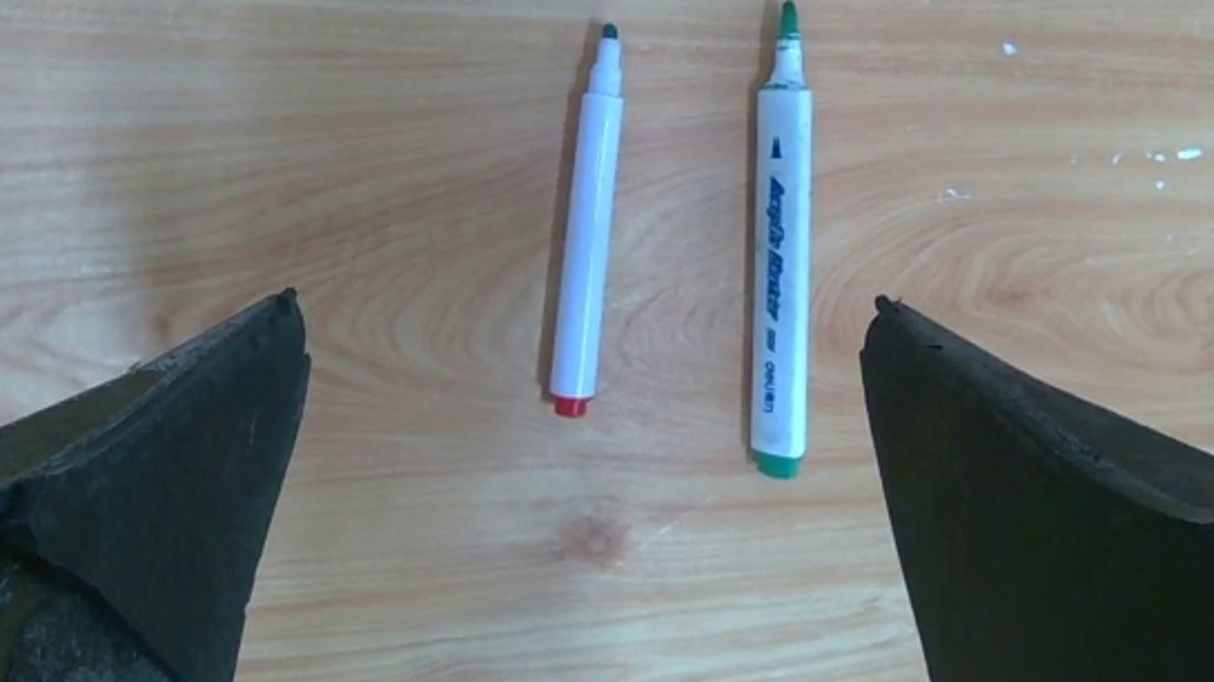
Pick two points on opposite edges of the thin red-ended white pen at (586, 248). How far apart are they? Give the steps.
Real span ≈ 8.6 cm
Endpoints: (568, 416), (611, 26)
Span in the image = √((611 - 568)² + (416 - 26)²) = 392 px
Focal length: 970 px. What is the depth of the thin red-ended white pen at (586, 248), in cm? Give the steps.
Distance = focal length · real span / span in the image = 970 · 8.6 / 392 = 21.3 cm
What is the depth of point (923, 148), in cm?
24.3
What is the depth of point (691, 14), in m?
0.220
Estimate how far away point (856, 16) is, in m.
0.233
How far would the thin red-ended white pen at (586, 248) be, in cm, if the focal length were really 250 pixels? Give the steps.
Distance = focal length · real span / span in the image = 250 · 8.6 / 392 = 5.5 cm
